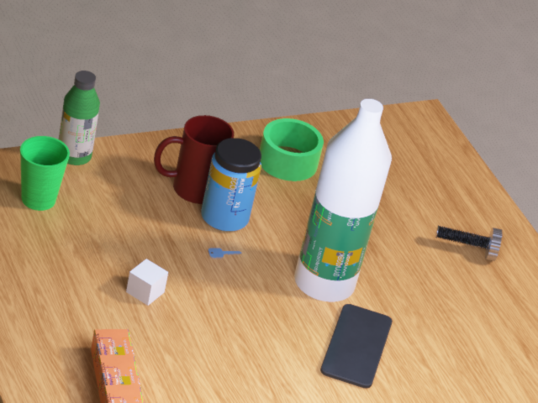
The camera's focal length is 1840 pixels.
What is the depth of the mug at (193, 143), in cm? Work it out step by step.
Actual size ≈ 11.8 cm
Endpoints: (173, 188), (207, 115)
Apparent size = √((207 − 173)² + (188 − 115)²) = 81 px
Distance = focal length × actual size / apparent size = 1840 × 11.8 / 81 = 268.0 cm
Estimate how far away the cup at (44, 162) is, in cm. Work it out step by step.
Actual size ≈ 10.5 cm
Endpoints: (44, 136), (44, 210)
Apparent size = 210 − 136 = 74 px
Distance = focal length × actual size / apparent size = 1840 × 10.5 / 74 = 261.1 cm
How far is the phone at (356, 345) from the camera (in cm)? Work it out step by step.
Actual size ≈ 7.2 cm
Endpoints: (331, 337), (381, 353)
Apparent size = √((381 − 331)² + (353 − 337)²) = 52 px
Distance = focal length × actual size / apparent size = 1840 × 7.2 / 52 = 254.8 cm
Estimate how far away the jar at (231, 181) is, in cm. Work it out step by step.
Actual size ≈ 13.6 cm
Endpoints: (222, 230), (241, 138)
Apparent size = √((241 − 222)² + (230 − 138)²) = 94 px
Distance = focal length × actual size / apparent size = 1840 × 13.6 / 94 = 266.2 cm
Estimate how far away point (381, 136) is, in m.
2.420
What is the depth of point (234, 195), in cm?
258.8
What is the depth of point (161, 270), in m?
2.492
